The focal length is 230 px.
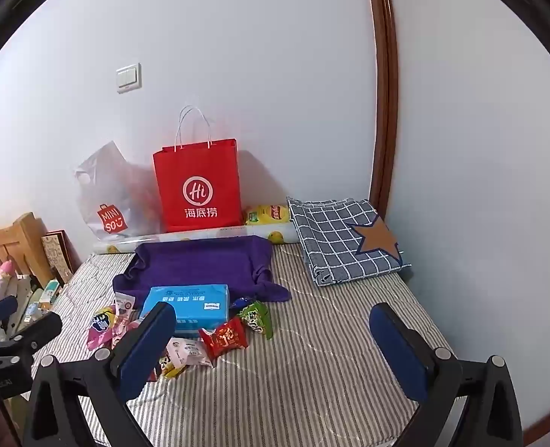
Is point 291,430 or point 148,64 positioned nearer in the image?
point 291,430

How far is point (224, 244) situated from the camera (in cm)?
59.9

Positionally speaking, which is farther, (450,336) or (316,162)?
(316,162)

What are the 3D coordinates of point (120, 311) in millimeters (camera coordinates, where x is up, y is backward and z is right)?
(-147, -311, -264)

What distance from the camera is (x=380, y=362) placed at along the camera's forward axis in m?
0.300

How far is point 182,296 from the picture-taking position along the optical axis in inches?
14.48

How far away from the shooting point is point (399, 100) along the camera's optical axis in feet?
1.880

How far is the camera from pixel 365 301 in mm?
433

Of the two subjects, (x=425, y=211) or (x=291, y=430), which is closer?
(x=291, y=430)

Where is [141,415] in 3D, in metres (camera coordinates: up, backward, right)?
(-0.272, -0.202, -0.193)

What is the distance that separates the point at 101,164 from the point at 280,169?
0.531 meters

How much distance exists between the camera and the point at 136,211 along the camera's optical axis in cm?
57.8

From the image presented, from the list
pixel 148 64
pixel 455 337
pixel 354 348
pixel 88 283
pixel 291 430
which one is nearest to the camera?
pixel 291 430

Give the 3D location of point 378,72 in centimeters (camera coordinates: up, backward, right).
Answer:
(49.2, -57.9, 33.2)

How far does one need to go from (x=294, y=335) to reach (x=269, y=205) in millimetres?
465

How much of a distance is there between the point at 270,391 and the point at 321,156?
25.68 inches

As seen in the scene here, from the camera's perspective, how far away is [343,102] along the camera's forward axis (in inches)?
24.95

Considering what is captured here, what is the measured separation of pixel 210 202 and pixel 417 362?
0.611m

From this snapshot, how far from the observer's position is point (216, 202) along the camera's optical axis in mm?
617

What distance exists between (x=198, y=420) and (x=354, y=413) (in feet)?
0.712

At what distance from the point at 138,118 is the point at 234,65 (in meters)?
0.331

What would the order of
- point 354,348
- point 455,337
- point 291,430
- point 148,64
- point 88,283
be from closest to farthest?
point 291,430
point 354,348
point 455,337
point 88,283
point 148,64

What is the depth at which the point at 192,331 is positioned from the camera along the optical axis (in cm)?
34.2
